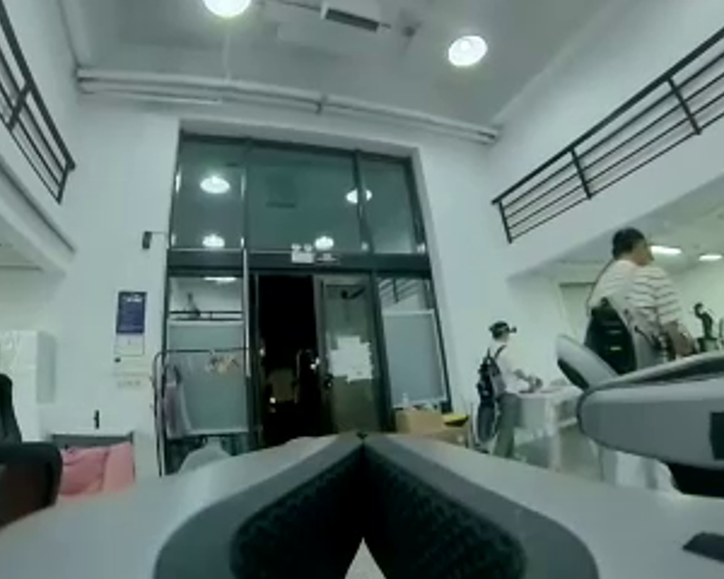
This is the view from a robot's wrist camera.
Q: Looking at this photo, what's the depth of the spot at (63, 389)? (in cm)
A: About 302.0 centimeters.
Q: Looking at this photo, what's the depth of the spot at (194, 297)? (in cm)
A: About 407.6 centimeters.
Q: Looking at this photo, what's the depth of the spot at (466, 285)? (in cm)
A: About 523.7 centimeters.
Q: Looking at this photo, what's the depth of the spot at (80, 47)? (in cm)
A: About 308.5 centimeters.
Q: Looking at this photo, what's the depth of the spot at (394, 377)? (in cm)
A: About 478.7 centimeters.
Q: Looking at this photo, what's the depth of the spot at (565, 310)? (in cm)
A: About 592.3 centimeters.
